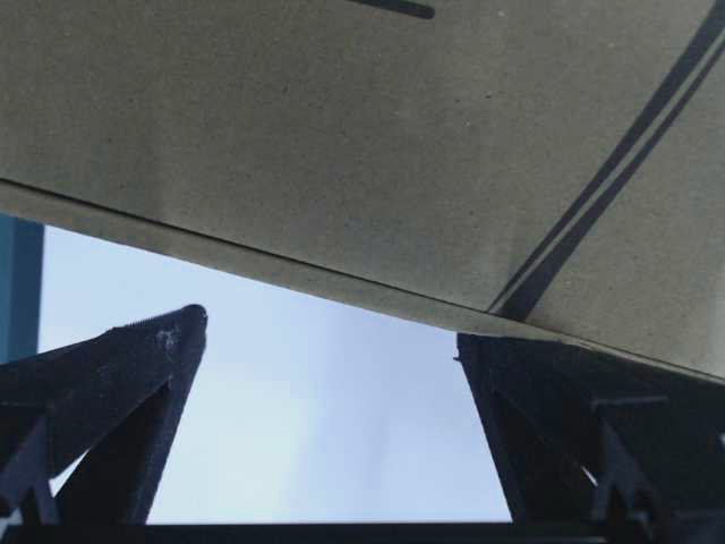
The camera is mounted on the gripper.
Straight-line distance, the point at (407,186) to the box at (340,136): 1.5 cm.
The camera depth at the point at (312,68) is 12.3 cm.
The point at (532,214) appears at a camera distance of 12.7 cm.
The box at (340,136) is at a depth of 12.5 cm.
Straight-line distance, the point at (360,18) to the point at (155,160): 4.3 cm.
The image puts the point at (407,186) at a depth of 12.7 cm.
